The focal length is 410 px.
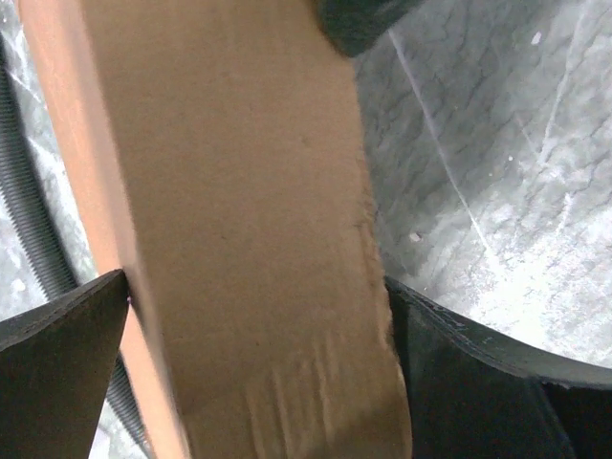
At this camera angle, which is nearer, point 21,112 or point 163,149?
point 163,149

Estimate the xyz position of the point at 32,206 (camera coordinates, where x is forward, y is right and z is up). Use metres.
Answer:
(0.303, -0.213, 0.018)

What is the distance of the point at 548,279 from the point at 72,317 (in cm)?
19.9

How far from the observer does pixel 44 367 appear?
0.284 feet

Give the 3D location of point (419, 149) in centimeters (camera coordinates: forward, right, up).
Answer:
(20.3, 5.4, 3.8)

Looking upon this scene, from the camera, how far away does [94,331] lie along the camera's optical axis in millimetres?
112

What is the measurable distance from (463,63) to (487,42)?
0.01 metres

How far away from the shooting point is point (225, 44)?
0.286 feet

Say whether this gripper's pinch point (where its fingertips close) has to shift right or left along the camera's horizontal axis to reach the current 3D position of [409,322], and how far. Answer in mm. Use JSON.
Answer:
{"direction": "right", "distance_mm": 48}

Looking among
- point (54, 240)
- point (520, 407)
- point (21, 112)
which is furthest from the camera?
point (54, 240)

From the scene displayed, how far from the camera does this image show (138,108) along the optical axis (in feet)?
0.27

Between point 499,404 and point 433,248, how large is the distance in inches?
5.82

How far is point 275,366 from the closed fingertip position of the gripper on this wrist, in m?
0.05

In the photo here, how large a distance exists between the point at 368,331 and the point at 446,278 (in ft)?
0.40

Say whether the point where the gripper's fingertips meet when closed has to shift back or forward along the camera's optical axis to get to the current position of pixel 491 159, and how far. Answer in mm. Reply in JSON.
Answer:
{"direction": "forward", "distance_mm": 46}

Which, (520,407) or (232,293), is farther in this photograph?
(232,293)

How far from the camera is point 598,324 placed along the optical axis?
20.0cm

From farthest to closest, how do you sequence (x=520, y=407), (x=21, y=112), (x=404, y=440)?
(x=21, y=112), (x=404, y=440), (x=520, y=407)

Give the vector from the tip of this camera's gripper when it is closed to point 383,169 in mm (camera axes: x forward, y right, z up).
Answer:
(64, 58, 48)

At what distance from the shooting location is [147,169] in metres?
0.08

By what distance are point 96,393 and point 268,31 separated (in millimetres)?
108

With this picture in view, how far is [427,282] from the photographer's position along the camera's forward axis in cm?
22.2

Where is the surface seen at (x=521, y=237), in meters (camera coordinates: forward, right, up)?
(0.199, 0.099, -0.004)

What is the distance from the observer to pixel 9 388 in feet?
0.24

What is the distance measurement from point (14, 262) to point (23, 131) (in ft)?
0.43

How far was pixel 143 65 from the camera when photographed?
0.08 meters

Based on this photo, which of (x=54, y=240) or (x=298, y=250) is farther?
(x=54, y=240)
